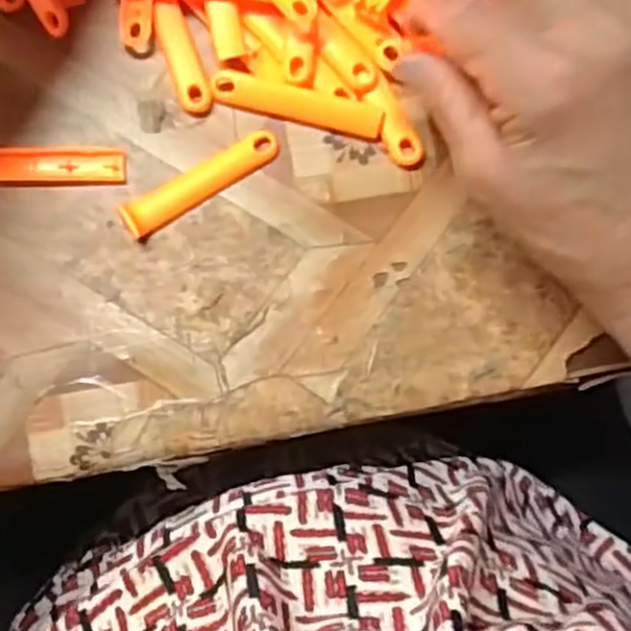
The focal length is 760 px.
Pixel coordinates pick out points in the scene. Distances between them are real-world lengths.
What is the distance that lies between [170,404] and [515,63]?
185 millimetres

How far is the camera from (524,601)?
0.988ft

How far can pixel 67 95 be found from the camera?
0.330 m

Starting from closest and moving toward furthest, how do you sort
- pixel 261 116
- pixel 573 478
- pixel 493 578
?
pixel 493 578 < pixel 261 116 < pixel 573 478

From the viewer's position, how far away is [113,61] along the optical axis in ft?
1.094

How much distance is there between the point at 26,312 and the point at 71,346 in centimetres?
2.5

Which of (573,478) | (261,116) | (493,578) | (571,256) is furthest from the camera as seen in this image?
(573,478)

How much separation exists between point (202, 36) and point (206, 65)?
14 mm

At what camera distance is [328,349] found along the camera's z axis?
13.05 inches

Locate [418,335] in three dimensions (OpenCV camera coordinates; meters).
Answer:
(0.043, 0.008, 0.339)

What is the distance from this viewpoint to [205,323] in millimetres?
325

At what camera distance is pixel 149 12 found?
32.9cm

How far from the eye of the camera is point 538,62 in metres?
0.254

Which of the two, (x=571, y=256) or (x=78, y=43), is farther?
(x=78, y=43)

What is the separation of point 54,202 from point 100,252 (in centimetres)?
3.0

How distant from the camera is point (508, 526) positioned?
36.4 cm

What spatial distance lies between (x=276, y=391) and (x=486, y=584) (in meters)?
0.108

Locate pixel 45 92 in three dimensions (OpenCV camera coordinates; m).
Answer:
(-0.122, -0.101, 0.329)

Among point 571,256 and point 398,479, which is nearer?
point 571,256

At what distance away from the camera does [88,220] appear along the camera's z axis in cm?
32.3

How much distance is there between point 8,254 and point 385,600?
0.207 m

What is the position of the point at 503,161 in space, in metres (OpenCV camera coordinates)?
(0.064, -0.054, 0.274)

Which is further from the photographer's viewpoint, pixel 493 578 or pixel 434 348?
pixel 434 348
